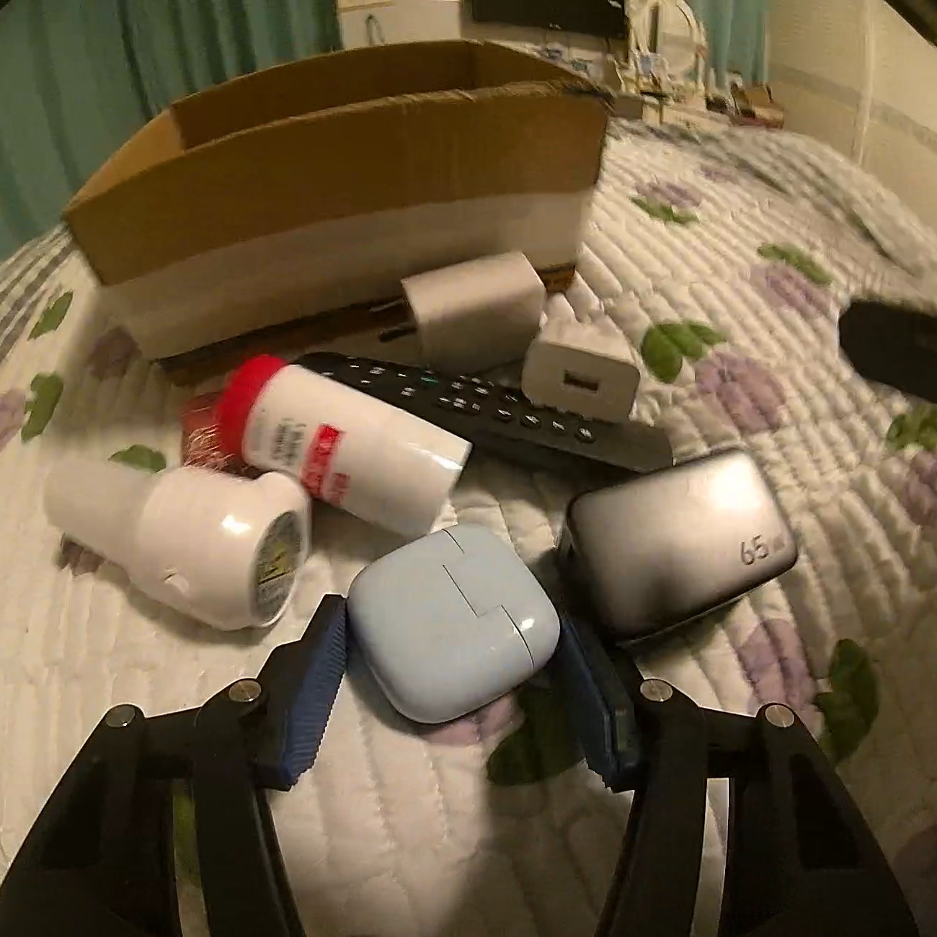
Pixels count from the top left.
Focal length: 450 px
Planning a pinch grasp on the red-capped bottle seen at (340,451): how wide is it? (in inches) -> Approximately 1.4 inches.
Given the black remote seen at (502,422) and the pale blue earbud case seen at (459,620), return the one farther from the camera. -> The black remote.
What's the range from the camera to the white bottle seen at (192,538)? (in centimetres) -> Approximately 9.8 centimetres.
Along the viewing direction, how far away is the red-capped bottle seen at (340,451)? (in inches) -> Approximately 4.9 inches.
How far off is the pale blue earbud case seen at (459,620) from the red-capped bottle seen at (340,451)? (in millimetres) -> Approximately 58 millimetres.
